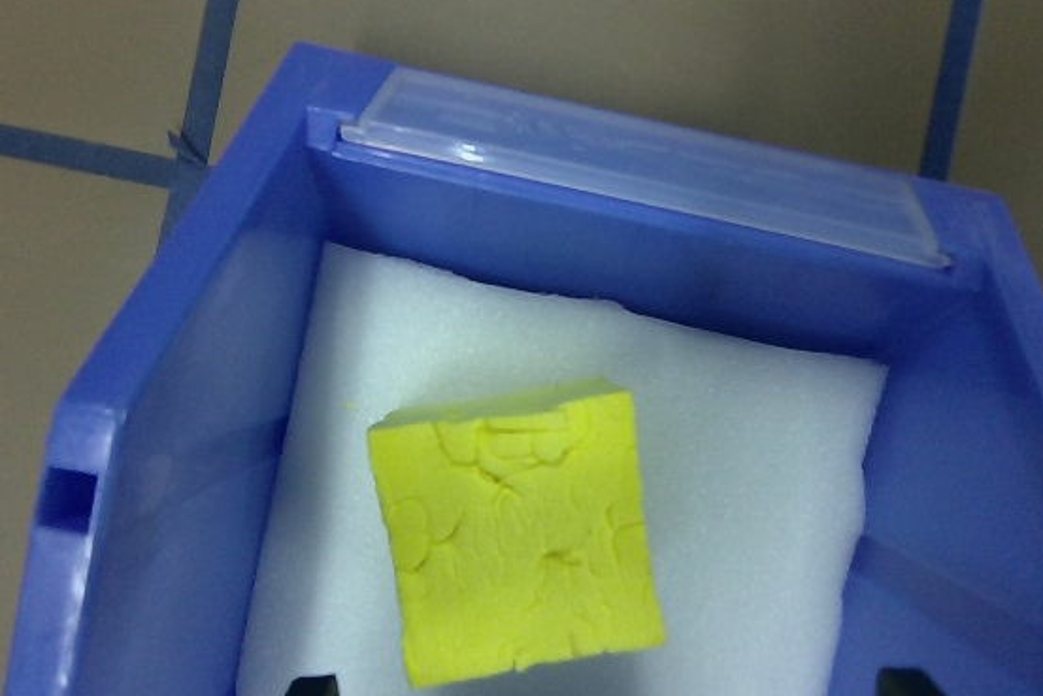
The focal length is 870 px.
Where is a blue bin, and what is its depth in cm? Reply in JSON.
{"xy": [991, 568], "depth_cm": 19.7}
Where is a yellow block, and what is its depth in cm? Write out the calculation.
Position in the image: (510, 497)
Endpoints: (392, 551), (642, 512)
Apparent span = √((642 − 392)² + (551 − 512)²) = 253 px
Actual span ≈ 5.6 cm
Depth = focal length × actual span / apparent span = 870 × 5.6 / 253 = 19.3 cm
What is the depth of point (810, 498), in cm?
25.4
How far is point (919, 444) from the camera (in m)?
0.234
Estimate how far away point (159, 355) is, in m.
0.159
